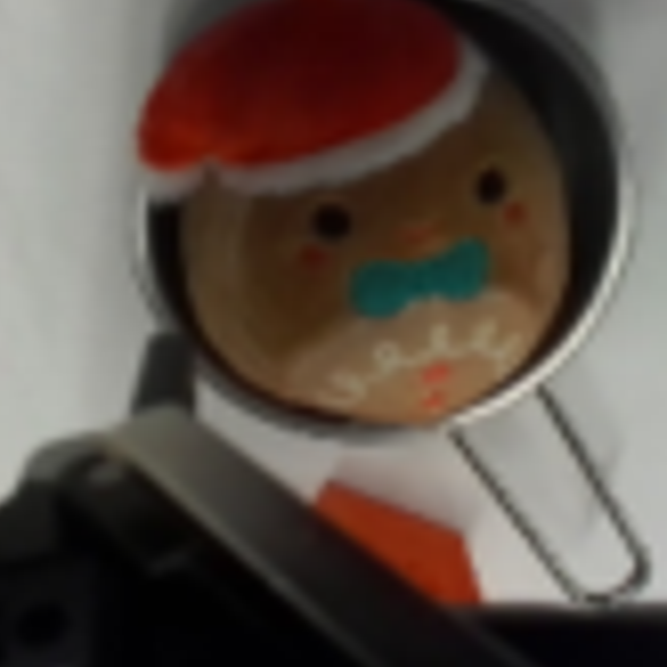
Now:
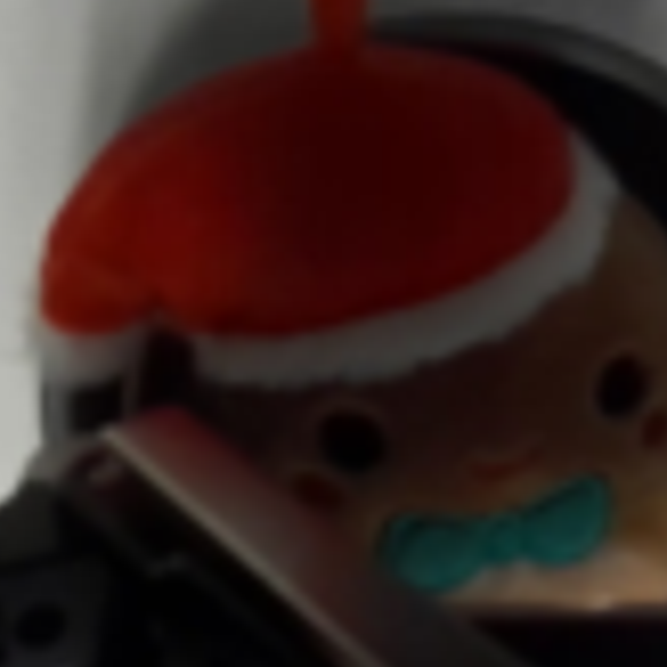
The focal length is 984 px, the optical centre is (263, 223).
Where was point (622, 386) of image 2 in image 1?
[491, 185]
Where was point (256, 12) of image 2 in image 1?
out of view
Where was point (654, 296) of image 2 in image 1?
[501, 131]
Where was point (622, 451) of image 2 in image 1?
[482, 222]
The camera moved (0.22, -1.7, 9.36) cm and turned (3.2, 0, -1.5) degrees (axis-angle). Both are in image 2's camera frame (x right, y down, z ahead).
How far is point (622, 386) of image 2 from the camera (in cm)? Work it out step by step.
Same point in image 1: (491, 185)
Lens distortion: small
Without the rotation = (491, 185) rotated by (-3.2, 0, 1.5) degrees = (491, 246)
Disparity in y = 246 - 386 = -140 px
Pixels from centre = 246 - 223 = 23 px
Depth = (focal length * move down - pixels from centre * move ahead) / disparity = (984 * (-1.7) - 23 * 9.36) / (-140) = (-1672.8 - 215.28) / (-140) = -1888.08 / (-140) = 13.5 cm
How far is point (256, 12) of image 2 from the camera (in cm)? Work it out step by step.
Same point in image 1: out of view, so can't triangulate
Depth by eye: about 19.4 cm
